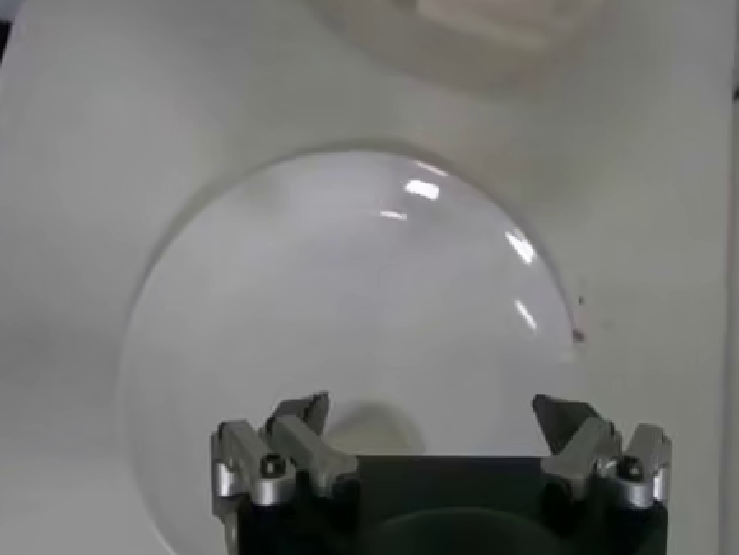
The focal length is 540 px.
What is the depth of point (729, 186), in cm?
50.0
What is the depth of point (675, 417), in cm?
45.1
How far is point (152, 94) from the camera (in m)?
0.380
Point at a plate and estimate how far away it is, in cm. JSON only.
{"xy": [287, 302], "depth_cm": 38.0}
